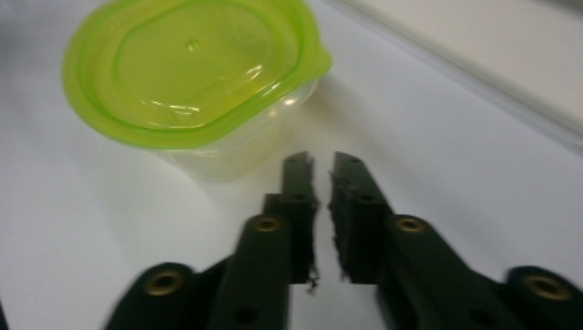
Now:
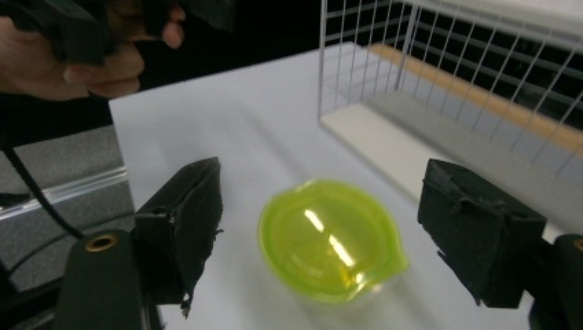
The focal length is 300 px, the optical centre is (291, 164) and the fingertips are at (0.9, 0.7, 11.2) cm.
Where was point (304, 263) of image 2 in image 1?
[163, 103]
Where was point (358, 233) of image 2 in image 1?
[244, 38]
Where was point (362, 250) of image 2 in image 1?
[255, 61]
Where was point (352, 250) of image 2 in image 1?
[238, 64]
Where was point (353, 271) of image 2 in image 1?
[243, 89]
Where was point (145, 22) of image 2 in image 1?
out of view
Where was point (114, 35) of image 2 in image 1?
out of view
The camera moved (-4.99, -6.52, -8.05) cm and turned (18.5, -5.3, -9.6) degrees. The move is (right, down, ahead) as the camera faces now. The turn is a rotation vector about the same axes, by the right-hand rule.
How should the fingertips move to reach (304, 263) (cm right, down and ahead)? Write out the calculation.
Same point in image 1: (163, 103)
Lens distortion: small
Without the rotation = (163, 103) rotated by (-18.5, 5.3, 9.6) degrees = (200, 184)
Shift in x = 200 − 304 = -104 px
Pixels from centre = 200 − 291 = -91 px
Depth = (focal length × move right − pixels from centre × move ahead) / shift = (300 × (-4.99) − (-91) × (-8.05)) / (-104) = (-1497 − 732.55) / (-104) = -2229.55 / (-104) = 21.4 cm
Right of the camera = (x − centre x) × depth / focal length = (304 − 291) × 21.4 / 300 = 0.9 cm
Down from the camera = (y − centre y) × depth / focal length = (263 − 164) × 21.4 / 300 = 7.1 cm
From the fingertips = (right, down, depth) − fingertips = (0.9, 7.1, 21.4) − (0.9, 0.7, 11.2) = (0.0, 6.4, 10.2) cm
Is that point where the fingertips would close? no
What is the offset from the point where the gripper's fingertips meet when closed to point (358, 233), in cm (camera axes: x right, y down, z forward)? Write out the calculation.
Same point in image 1: (244, 38)
Lens distortion: small
Without the rotation = (244, 38) rotated by (-18.5, 5.3, 9.6) degrees = (287, 138)
Shift in y = 138 − 233 = -95 px
Pixels from centre = 138 − 164 = -26 px
Depth = (focal length × move down − pixels from centre × move ahead) / shift = (300 × (-6.52) − (-26) × (-8.05)) / (-95) = (-1956 − 209.3) / (-95) = -2165.3 / (-95) = 22.8 cm
Right of the camera = (x − centre x) × depth / focal length = (358 − 291) × 22.8 / 300 = 5.1 cm
Down from the camera = (y − centre y) × depth / focal length = (233 − 164) × 22.8 / 300 = 5.2 cm
From the fingertips = (right, down, depth) − fingertips = (5.1, 5.2, 22.8) − (0.9, 0.7, 11.2) = (4.2, 4.5, 11.6) cm
Is that point where the fingertips would close? no
